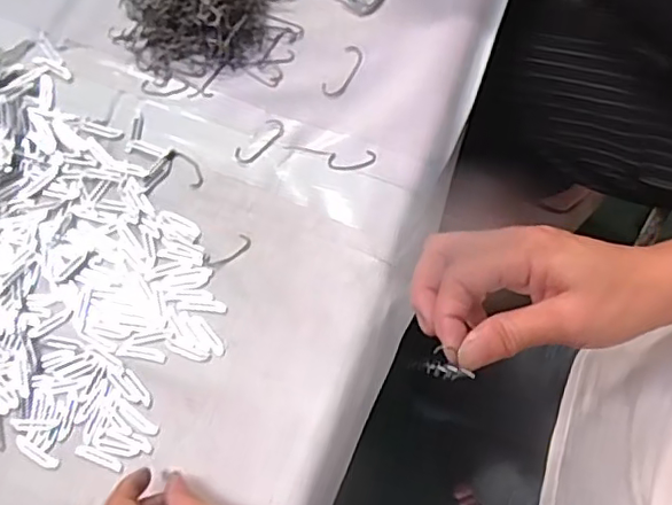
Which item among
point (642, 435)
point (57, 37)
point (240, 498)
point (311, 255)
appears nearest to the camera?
point (642, 435)

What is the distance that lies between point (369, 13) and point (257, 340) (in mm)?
277

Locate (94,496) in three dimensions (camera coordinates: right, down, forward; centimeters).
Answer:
(-16.2, 16.5, 45.4)

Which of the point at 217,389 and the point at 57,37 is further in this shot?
the point at 57,37

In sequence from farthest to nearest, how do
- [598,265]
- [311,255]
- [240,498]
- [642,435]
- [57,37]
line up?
[57,37] > [311,255] > [240,498] > [642,435] > [598,265]

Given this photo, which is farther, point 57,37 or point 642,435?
point 57,37

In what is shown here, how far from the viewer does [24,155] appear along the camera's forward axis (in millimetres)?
523

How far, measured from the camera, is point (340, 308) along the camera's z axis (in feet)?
1.574

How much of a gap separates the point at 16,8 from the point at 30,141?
121 millimetres

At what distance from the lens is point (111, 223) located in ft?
1.658

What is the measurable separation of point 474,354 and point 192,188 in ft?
0.928

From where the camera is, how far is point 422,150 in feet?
1.670

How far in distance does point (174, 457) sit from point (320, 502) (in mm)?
103

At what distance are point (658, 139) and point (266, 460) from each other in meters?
0.420

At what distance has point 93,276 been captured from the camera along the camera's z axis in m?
0.496

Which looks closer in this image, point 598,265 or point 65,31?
point 598,265

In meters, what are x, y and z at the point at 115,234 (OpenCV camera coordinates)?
(-0.163, -0.013, 0.503)

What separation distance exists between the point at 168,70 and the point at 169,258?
154 millimetres

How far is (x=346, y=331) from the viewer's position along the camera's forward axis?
1.567 ft

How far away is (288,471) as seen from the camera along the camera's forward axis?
1.477 ft

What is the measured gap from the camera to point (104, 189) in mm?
512

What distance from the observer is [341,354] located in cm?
47.5

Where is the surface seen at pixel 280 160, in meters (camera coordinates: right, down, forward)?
(-0.042, -0.070, 0.509)
